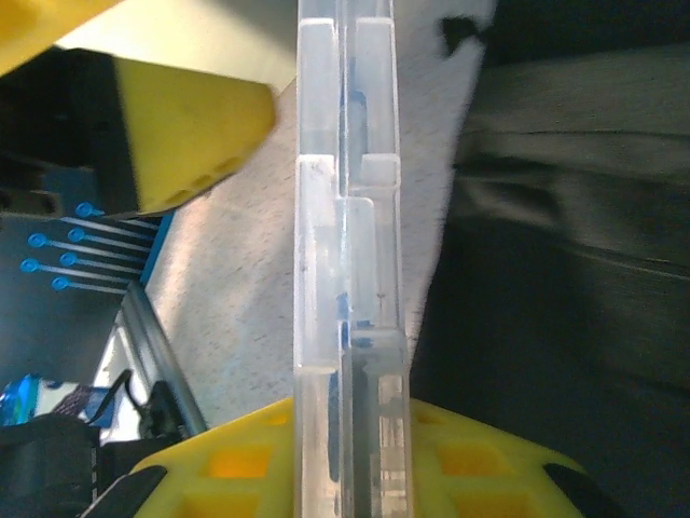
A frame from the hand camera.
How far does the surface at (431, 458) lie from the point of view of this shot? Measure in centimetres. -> 6.7 centimetres
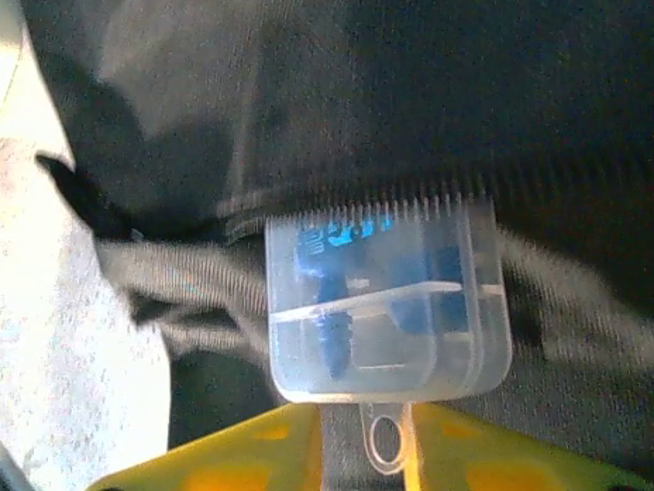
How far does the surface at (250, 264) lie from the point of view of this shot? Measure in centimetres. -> 14.0 centimetres
